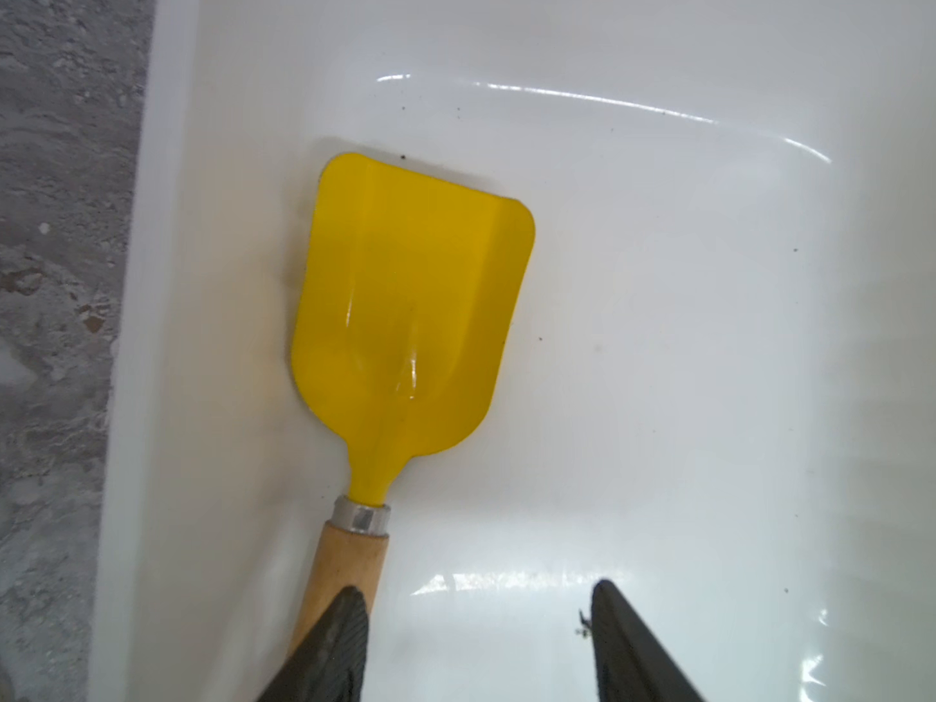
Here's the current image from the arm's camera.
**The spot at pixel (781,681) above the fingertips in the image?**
No.

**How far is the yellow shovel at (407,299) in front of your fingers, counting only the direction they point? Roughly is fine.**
Approx. 6 centimeters.

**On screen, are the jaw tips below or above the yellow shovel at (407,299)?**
The jaw tips appear below the yellow shovel at (407,299) in the image.

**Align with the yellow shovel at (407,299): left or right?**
Hmm, left.

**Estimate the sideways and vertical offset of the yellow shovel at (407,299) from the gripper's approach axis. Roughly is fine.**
Move the gripper 2 centimeters to the left and 4 centimeters up.

